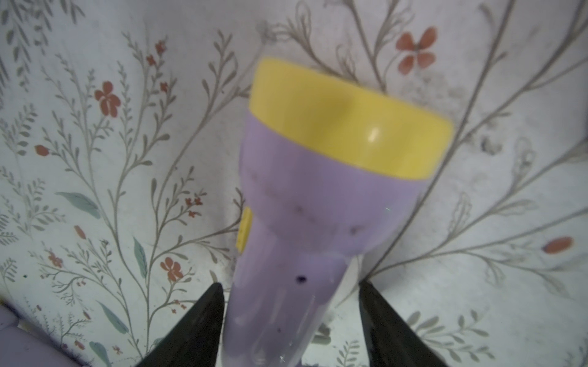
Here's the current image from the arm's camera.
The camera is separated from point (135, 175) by 10.7cm.
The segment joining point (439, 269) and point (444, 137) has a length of 5.2cm.
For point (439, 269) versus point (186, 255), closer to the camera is point (439, 269).
